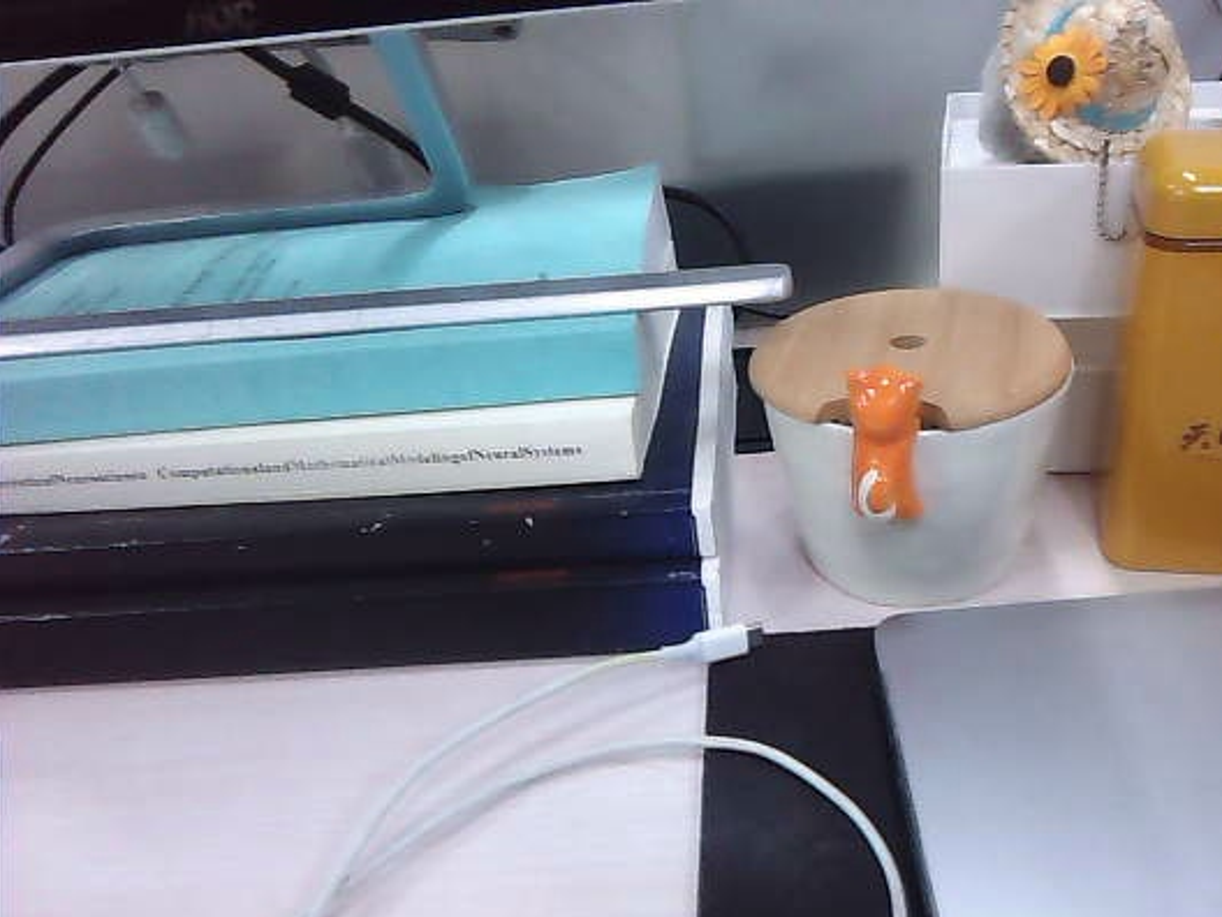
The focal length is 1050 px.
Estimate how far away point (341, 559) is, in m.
0.349
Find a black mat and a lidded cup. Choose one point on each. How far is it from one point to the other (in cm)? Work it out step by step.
Black mat: pixel (788, 698), depth ≈ 32.4 cm
Lidded cup: pixel (913, 475), depth ≈ 31.3 cm
Offset in the image plane ≈ 7.7 cm
Depth offset = 32.4 - 31.3 = 1.1 cm
Distance = √(offset in the image plane² + depth offset²) = √(7.7² + 1.1²) = 7.8 cm
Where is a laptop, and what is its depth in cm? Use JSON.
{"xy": [1181, 790], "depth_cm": 25.7}
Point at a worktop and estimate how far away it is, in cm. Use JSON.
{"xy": [183, 832], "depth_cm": 30.0}
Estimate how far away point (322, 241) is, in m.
0.427
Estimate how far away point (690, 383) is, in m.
0.412
